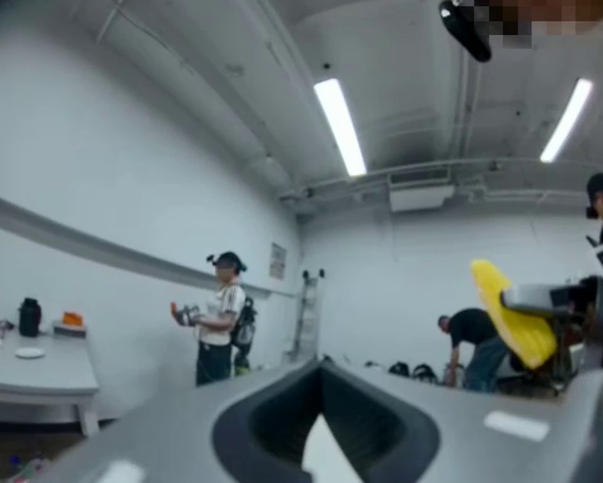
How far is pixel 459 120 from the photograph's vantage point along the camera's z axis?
1730mm

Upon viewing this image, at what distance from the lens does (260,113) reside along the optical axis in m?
2.13

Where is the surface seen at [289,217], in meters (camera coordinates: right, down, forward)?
(-0.227, -0.466, 3.606)

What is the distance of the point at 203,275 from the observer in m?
1.97

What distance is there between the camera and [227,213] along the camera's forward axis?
2.27 metres

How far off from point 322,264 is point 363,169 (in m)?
1.85

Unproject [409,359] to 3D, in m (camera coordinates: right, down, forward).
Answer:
(1.610, 1.741, 2.196)

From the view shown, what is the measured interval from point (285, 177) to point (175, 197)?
5.040 feet

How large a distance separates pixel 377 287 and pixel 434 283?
0.93 metres

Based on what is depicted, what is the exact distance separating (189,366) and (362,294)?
2618 millimetres

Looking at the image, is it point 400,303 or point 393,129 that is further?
point 400,303

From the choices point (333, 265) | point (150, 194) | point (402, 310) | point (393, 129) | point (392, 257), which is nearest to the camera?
point (150, 194)

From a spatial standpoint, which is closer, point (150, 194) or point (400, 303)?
point (150, 194)

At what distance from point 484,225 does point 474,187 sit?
2.479ft

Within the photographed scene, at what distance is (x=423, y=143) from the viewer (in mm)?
2371

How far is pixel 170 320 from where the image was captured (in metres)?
1.54

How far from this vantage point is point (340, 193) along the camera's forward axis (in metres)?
3.11

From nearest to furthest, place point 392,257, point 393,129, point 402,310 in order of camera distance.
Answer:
1. point 393,129
2. point 402,310
3. point 392,257

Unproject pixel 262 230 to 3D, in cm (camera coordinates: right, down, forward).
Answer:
(-58.9, -16.4, 282.8)

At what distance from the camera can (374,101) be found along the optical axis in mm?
1964

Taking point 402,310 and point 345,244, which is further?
point 345,244

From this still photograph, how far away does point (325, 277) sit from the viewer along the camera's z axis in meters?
3.33

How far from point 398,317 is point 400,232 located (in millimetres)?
1459
